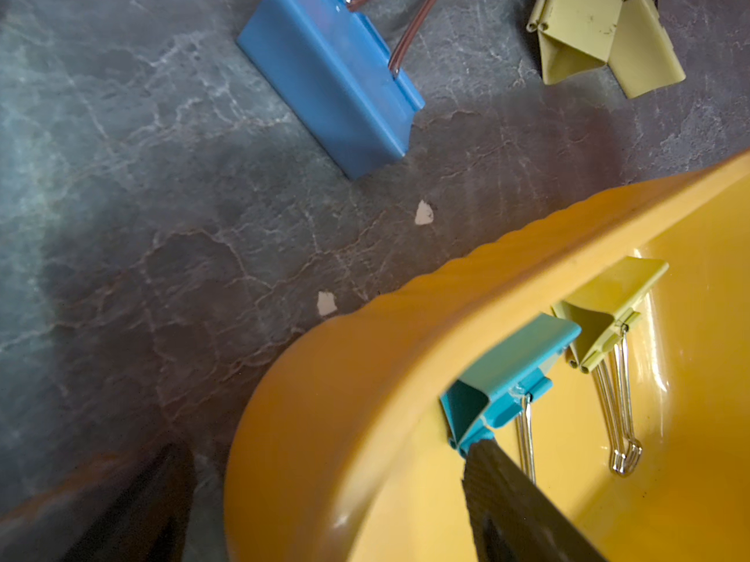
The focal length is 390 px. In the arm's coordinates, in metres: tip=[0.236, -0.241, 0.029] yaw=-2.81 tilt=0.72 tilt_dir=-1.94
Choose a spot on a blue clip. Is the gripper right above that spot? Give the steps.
Blue clip: at (316, 46)
Spot straight below the gripper: (294, 428)
Error right in the picture ≈ -0.004 m
Error up in the picture ≈ 0.095 m
Picture right, in the arm's axes = (cos(yaw), sin(yaw)) = (cos(-2.81), sin(-2.81)) = (-0.946, -0.326)
Picture up, in the arm's axes = (-sin(yaw), cos(yaw)) = (0.326, -0.946)
Move = error right · picture right + error up · picture up = -0.004 · (-0.946, -0.326) + 0.095 · (0.326, -0.946) = (0.035, -0.089) m
Target = tip + move = (0.236, -0.241) + (0.035, -0.089) = (0.271, -0.330) m
Length of the move = √(0.035² + (-0.089)²) = 0.096 m
Lined up (within 0.02 m)? 0.096 ≥ 0.02, so no
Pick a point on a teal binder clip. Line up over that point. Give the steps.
Teal binder clip: at (494, 393)
Spot straight below the gripper: (294, 428)
Error right in the picture ≈ 0.054 m
Error up in the picture ≈ 0.008 m
Picture right, in the arm's axes = (cos(yaw), sin(yaw)) = (cos(-2.81), sin(-2.81)) = (-0.946, -0.326)
Picture up, in the arm's axes = (-sin(yaw), cos(yaw)) = (0.326, -0.946)
Move = error right · picture right + error up · picture up = 0.054 · (-0.946, -0.326) + 0.008 · (0.326, -0.946) = (-0.048, -0.025) m
Target = tip + move = (0.236, -0.241) + (-0.048, -0.025) = (0.188, -0.266) m
Length of the move = √((-0.048)² + (-0.025)²) = 0.054 m
Already lined up (within 0.02 m)? 0.054 ≥ 0.02, so no
